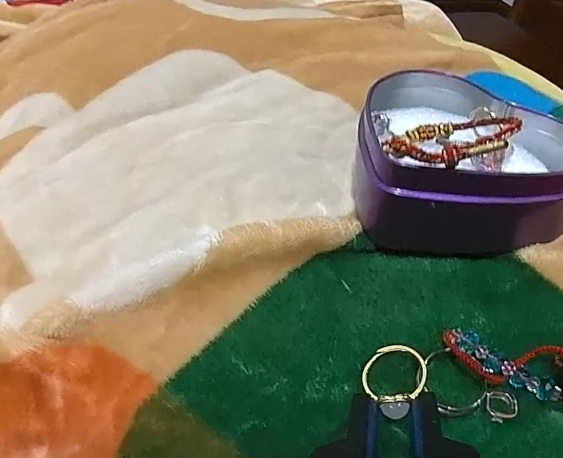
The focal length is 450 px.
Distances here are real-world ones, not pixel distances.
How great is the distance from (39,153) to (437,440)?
0.227m

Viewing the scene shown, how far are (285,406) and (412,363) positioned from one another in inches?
1.60

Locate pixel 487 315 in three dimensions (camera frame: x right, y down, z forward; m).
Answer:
(0.068, 0.028, 0.135)

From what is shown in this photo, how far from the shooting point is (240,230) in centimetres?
15.2

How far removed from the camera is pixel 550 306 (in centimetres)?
13.4

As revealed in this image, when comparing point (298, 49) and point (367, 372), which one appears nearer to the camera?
point (367, 372)

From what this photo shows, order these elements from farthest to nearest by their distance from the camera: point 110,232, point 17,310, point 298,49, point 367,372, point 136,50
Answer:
1. point 298,49
2. point 136,50
3. point 110,232
4. point 17,310
5. point 367,372

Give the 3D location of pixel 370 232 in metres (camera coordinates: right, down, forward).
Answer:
(0.031, 0.001, 0.156)

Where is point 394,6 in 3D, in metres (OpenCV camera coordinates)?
(0.108, -0.251, 0.444)

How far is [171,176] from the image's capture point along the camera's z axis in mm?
197

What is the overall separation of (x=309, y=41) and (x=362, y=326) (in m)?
0.215

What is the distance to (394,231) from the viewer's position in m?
0.148

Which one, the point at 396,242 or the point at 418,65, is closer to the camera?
the point at 396,242

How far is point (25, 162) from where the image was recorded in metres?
0.210

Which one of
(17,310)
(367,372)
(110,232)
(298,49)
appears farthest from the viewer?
(298,49)

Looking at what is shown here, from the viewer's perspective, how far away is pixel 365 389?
0.394 ft

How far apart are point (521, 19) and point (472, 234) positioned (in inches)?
84.68

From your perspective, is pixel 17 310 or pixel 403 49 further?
pixel 403 49

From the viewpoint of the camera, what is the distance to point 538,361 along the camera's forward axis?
4.74 inches

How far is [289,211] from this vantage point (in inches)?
6.74

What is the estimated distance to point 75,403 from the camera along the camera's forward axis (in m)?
0.123

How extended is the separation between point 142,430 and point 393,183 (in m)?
0.107

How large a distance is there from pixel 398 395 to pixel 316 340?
3.0cm
